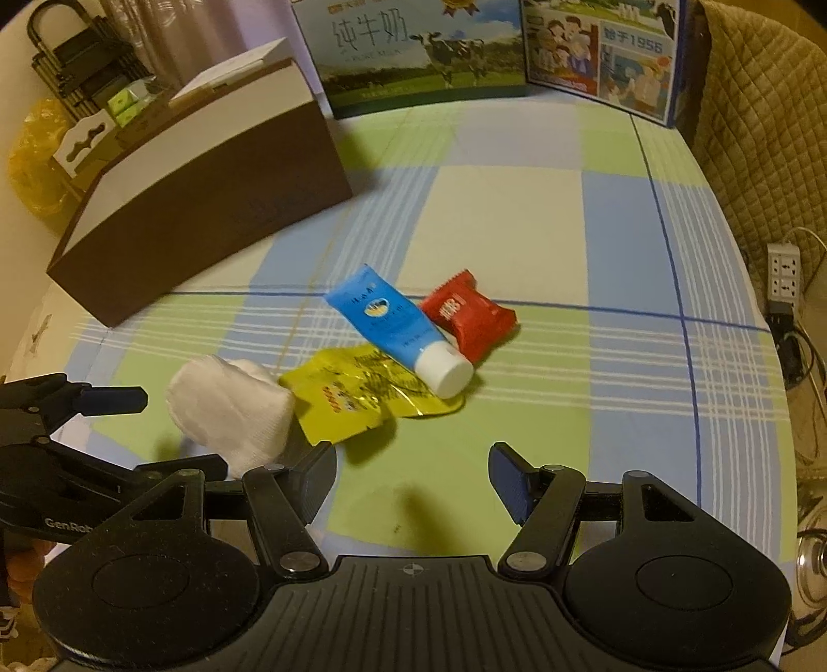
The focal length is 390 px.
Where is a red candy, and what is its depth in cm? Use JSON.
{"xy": [458, 309], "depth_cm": 24.9}
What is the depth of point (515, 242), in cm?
29.8
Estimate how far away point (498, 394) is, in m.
0.24
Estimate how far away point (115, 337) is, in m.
0.36
